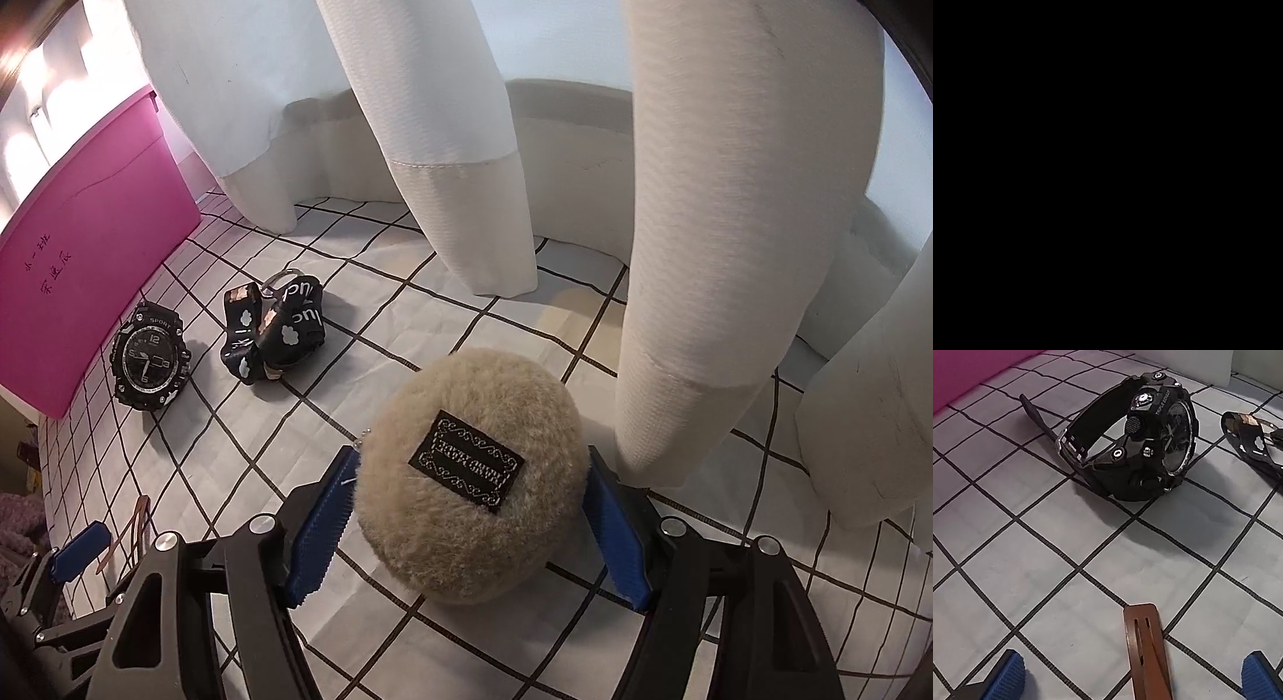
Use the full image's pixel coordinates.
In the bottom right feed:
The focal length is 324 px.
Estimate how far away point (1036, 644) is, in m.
0.12
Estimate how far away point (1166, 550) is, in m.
0.15
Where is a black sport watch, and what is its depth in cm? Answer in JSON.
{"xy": [1134, 438], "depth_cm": 12.8}
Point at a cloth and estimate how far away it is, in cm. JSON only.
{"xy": [976, 543], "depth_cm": 14.9}
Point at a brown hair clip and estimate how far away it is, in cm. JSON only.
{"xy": [1152, 692], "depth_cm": 11.1}
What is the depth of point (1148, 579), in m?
0.14
